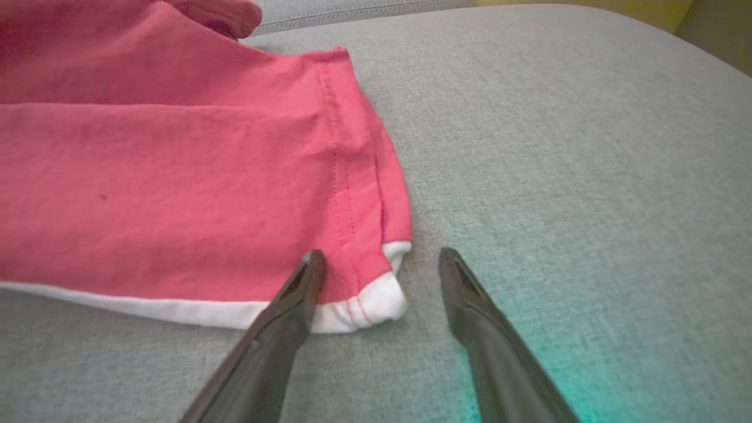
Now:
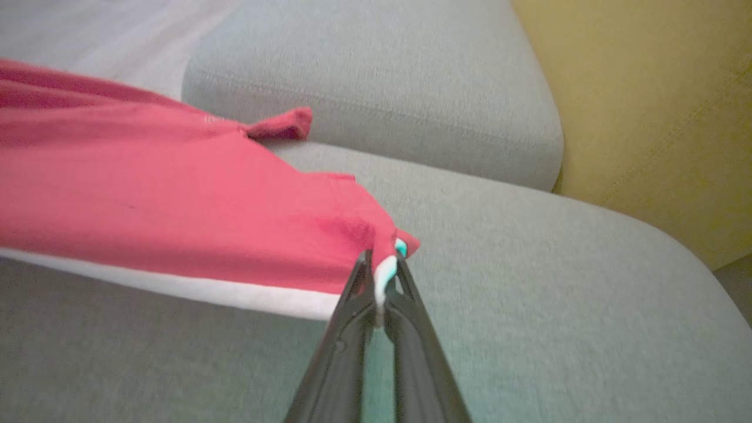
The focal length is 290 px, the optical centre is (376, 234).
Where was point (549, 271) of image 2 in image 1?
[451, 25]
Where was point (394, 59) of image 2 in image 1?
out of view
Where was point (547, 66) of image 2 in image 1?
out of view
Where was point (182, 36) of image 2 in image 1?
hidden
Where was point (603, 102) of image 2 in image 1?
out of view
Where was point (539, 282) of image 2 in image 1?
[442, 30]
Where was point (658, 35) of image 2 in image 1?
out of view
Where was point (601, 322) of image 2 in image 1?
[503, 34]
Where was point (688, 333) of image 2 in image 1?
[593, 28]
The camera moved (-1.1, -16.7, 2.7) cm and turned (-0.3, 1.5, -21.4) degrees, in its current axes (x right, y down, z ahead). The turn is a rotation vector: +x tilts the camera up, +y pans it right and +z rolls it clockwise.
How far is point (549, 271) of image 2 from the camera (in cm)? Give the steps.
In image 1: (451, 25)
Lens distortion: small
Without the rotation = (451, 25) rotated by (0.3, -1.5, 21.4) degrees = (514, 65)
Shift in y = 65 − 271 = -206 px
Pixels from centre = 65 − 234 = -169 px
Depth = (focal length × move down − pixels from centre × move ahead) / shift = (290 × (-16.7) − (-169) × 2.7) / (-206) = (-4843 − (-456.3)) / (-206) = -4386.7 / (-206) = 21.3 cm
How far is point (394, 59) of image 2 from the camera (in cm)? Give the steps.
In image 1: out of view, so can't triangulate
Depth ≈ 38.4 cm
